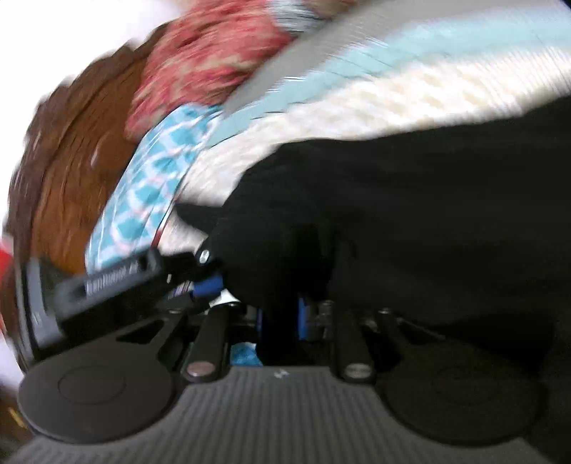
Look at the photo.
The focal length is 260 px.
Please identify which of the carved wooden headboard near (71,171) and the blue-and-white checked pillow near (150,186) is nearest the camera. the blue-and-white checked pillow
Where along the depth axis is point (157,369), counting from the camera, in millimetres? 54 mm
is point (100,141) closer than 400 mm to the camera no
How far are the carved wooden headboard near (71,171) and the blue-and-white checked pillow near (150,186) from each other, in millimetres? 415 mm
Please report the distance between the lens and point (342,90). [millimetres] 286 mm
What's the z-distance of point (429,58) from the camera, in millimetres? 201 mm
